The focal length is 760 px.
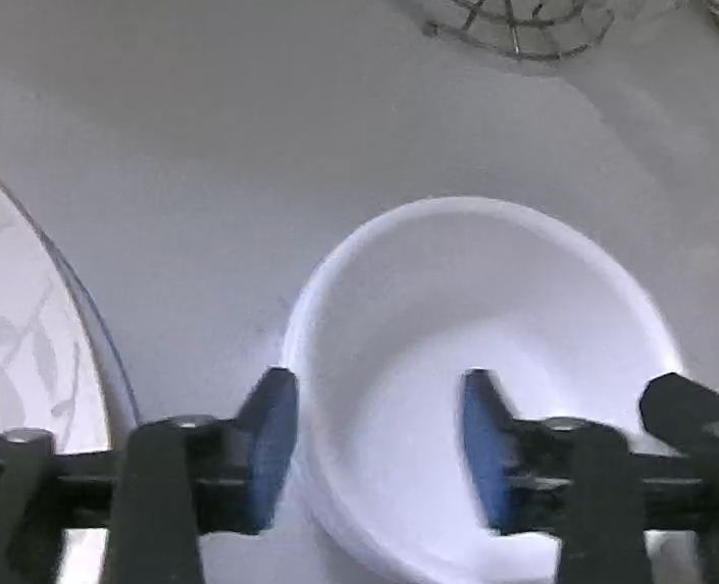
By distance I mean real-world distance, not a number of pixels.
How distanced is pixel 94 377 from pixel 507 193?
19.4 cm

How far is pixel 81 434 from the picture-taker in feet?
0.58

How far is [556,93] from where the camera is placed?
0.34 m

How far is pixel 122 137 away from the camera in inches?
9.88

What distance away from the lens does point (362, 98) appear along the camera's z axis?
0.969 feet

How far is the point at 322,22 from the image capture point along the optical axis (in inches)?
11.68

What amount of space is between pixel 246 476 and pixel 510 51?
0.28 m

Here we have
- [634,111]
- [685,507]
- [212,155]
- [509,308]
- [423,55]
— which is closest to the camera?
[685,507]

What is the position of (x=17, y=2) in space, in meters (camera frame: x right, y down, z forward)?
(-0.126, -0.103, 0.245)

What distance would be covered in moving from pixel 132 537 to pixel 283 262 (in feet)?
0.63

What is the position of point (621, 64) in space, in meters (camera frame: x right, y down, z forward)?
(0.135, -0.115, 0.365)

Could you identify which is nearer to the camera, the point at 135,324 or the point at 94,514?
the point at 94,514

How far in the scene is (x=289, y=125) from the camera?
27.9 cm

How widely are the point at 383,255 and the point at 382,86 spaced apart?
0.12 metres

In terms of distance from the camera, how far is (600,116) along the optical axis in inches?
13.68

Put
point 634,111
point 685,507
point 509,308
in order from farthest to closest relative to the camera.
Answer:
point 634,111 → point 509,308 → point 685,507

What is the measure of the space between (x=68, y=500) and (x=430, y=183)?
22.4 centimetres

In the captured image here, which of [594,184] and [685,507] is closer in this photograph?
[685,507]

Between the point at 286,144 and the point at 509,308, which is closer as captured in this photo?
the point at 509,308

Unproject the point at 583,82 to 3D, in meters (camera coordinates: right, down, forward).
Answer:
(0.108, -0.100, 0.349)

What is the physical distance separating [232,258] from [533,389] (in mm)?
108

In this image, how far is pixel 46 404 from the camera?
0.18 metres

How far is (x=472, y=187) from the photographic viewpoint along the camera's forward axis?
0.30 m
